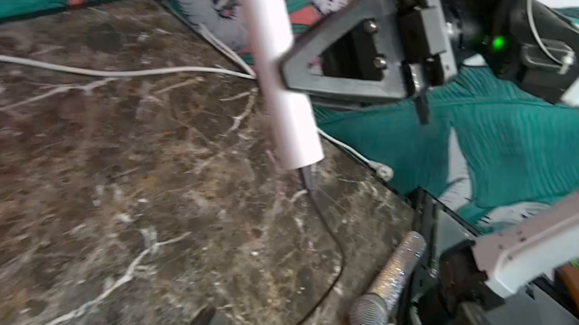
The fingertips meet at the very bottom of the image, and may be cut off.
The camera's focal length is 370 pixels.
- how far to the microphone located at (369, 311) from the fingertips
Use a full sentence.
- The microphone located at (369, 311) is located 43.7 centimeters from the end effector's fingertips.
